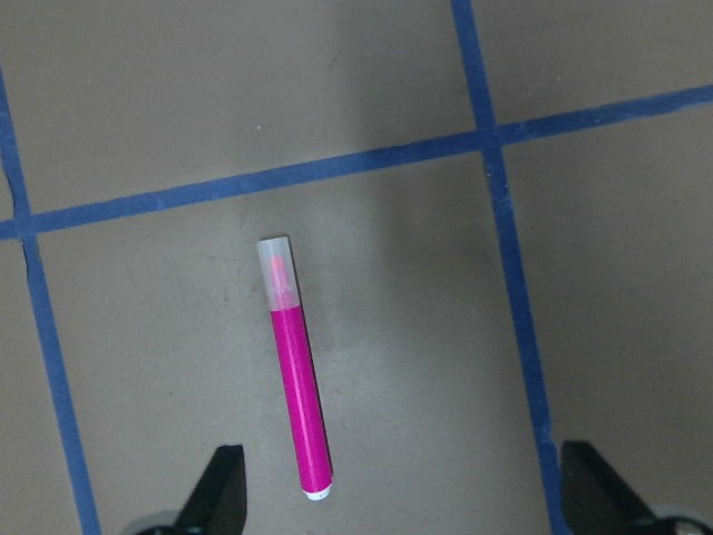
Tell me the sideways offset of the pen relative to the end effector.
Answer: 1.7 inches to the left, more or less.
Tell me the distance from the viewpoint to the pen.
Answer: Depth: 10.1 inches.
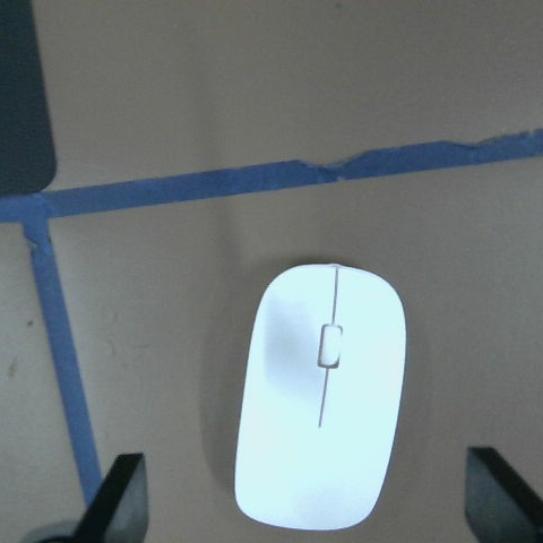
Tell me the sideways offset of the mouse at 320,395 relative to the end effector.
Answer: 0.4 inches to the right, more or less.
Tell me the distance from the viewpoint to the mouse at 320,395.
Answer: Depth: 7.7 inches.
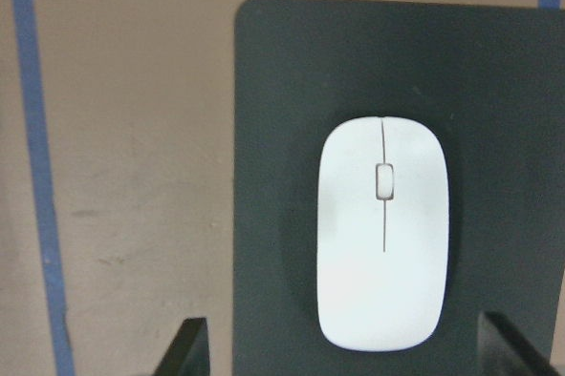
Tell me the sideways offset of the mouse at 382,231 relative to the end effector.
Answer: 0.8 inches to the right, more or less.
Tell me the distance from the viewpoint to the mouse at 382,231.
Answer: Depth: 7.7 inches.
